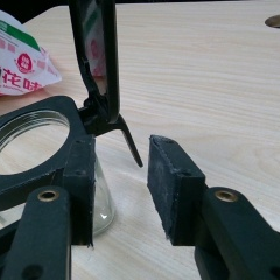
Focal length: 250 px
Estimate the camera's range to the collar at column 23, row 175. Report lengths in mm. Approx. 124 millimeters.
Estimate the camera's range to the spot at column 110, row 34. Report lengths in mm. Approx. 103 millimeters.
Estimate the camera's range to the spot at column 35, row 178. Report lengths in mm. Approx. 117 millimeters.
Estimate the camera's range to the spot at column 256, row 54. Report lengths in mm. Approx. 337 millimeters.
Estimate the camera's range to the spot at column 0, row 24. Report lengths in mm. Approx. 279 millimeters.
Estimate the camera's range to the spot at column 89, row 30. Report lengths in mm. Approx. 130 millimeters.
